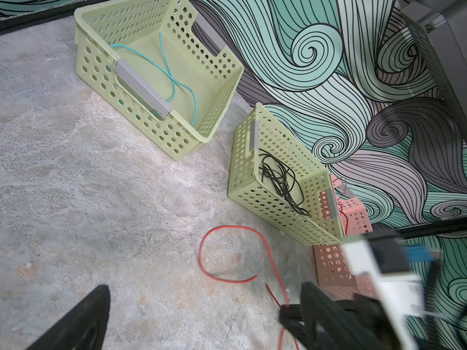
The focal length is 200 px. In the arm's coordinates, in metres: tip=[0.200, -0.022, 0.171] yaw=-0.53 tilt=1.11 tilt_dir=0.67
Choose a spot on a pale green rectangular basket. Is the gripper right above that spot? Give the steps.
Pale green rectangular basket: at (131, 22)
Going straight down, the gripper lands at: (113, 294)
Offset right in the image ≈ -0.066 m (measured parallel to the ground, though from here the point appears right of the landing spot)
Offset up in the image ≈ 0.378 m
Image right, in the arm's axes = (cos(yaw), sin(yaw)) = (cos(-0.53), sin(-0.53)) = (0.863, -0.506)
Image up, in the arm's axes = (-sin(yaw), cos(yaw)) = (0.506, 0.863)
Move = offset right × image right + offset up × image up = -0.066 × (0.863, -0.506) + 0.378 × (0.506, 0.863) = (0.134, 0.360) m
New position = tip + move = (0.200, -0.022) + (0.134, 0.360) = (0.334, 0.338) m
Distance to move = √(0.134² + 0.360²) = 0.384 m
Lined up (within 0.02 m)? 0.384 ≥ 0.02, so no
